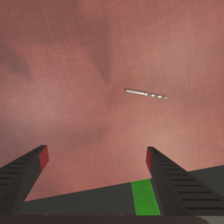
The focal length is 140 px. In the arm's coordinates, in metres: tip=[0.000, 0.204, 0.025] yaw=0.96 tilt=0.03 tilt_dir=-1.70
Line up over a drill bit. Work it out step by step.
Drill bit: at (144, 93)
Where the gripper would land: (103, 119)
Error right in the image ~ 0.061 m
Error up in the image ~ 0.044 m
Image right, in the arm's axes = (cos(yaw), sin(yaw)) = (cos(0.96), sin(0.96)) = (0.574, 0.819)
Image up, in the arm's axes = (-sin(yaw), cos(yaw)) = (-0.819, 0.574)
Move = error right * image right + error up * image up = 0.061 * (0.574, 0.819) + 0.044 * (-0.819, 0.574) = (-0.001, 0.075) m
New position = tip + move = (0.000, 0.204) + (-0.001, 0.075) = (-0.001, 0.279) m
Distance to move = sqrt((-0.001)**2 + 0.075**2) = 0.075 m
Already lined up (within 0.02 m)? 0.075 >= 0.02, so no
